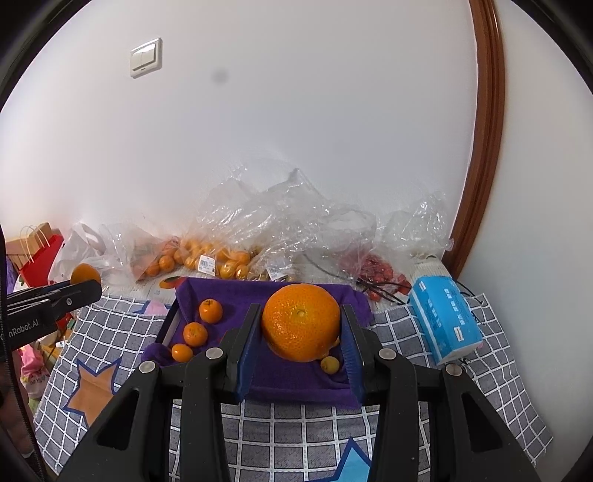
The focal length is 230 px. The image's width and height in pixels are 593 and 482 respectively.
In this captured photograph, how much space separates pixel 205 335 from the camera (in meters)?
0.330

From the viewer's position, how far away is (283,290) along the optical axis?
0.375 feet

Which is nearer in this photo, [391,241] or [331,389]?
[331,389]

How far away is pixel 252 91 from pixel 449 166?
475 mm

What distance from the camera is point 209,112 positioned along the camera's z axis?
378mm

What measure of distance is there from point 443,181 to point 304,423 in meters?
0.579

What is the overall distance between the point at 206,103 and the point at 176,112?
74 mm

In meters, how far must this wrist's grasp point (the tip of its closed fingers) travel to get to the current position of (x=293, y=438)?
0.225

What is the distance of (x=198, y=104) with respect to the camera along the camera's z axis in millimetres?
364

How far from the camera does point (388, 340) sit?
0.346m

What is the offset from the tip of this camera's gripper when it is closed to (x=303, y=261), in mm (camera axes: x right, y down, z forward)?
(3, -18, 302)

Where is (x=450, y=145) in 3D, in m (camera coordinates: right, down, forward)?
(0.353, -0.254, 0.414)

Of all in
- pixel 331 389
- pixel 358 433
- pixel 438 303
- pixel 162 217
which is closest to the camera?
pixel 358 433

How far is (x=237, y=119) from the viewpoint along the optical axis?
39.3cm

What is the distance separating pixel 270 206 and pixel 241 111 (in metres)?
0.208

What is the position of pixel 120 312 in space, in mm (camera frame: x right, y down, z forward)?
(-387, 129, 362)

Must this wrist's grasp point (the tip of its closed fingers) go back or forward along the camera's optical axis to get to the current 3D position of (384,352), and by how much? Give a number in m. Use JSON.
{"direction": "back", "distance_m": 0.054}

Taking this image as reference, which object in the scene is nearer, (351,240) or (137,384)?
(137,384)

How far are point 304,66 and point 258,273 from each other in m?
0.421

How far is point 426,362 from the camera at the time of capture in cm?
29.6

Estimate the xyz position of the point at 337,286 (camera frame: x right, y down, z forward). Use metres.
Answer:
(0.066, 0.061, 0.411)

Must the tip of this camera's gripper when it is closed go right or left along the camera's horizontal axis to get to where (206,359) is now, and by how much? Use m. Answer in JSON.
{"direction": "left", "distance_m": 0.035}

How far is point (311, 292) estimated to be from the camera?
11.1 cm

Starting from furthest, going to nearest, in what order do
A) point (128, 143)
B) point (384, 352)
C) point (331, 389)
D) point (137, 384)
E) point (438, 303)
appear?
point (128, 143), point (438, 303), point (331, 389), point (384, 352), point (137, 384)

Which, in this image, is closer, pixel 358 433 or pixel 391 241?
pixel 358 433

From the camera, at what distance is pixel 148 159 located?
0.420 meters

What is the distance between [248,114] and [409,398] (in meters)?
0.483
